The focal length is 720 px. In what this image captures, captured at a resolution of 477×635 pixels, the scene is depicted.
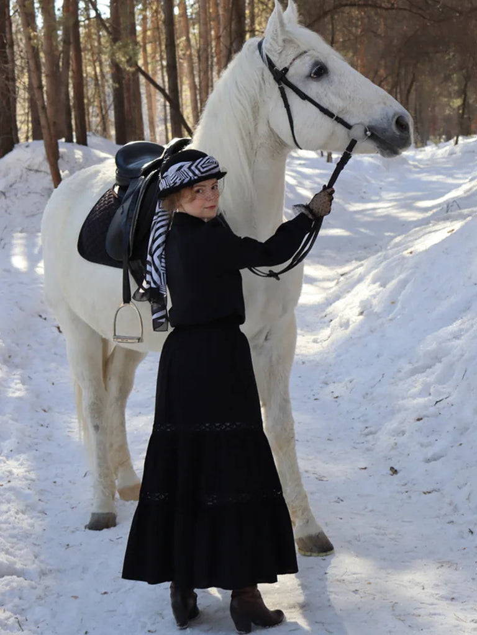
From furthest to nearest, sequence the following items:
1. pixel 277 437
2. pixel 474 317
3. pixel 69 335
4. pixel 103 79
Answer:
pixel 103 79, pixel 474 317, pixel 69 335, pixel 277 437

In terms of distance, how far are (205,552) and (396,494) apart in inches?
73.4

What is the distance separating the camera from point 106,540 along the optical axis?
13.1ft

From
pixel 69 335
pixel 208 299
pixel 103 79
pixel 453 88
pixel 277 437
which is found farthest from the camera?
pixel 453 88

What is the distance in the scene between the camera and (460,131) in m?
36.3

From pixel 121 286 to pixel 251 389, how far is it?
1226 millimetres

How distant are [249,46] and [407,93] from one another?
18.4 metres

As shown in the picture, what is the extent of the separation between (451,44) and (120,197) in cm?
1276

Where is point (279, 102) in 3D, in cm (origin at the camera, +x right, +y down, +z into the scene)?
(18, -97, 323)

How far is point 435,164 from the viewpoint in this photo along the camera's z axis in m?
30.6

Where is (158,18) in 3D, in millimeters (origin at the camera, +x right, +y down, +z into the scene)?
(-2886, -10813, 26125)

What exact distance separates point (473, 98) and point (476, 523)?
116 ft

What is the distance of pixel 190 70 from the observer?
28656 millimetres

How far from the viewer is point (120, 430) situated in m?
4.66

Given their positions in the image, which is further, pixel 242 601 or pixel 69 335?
pixel 69 335

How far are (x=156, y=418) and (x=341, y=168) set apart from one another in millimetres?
1370

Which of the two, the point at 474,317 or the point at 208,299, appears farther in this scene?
the point at 474,317

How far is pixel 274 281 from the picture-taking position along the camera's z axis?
3445 mm

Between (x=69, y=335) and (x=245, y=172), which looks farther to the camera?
(x=69, y=335)

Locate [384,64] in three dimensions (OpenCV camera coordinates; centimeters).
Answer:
(397, -686, 1959)

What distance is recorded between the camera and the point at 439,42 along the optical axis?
14984mm

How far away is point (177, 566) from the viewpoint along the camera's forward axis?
2799mm

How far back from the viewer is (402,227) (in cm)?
1412
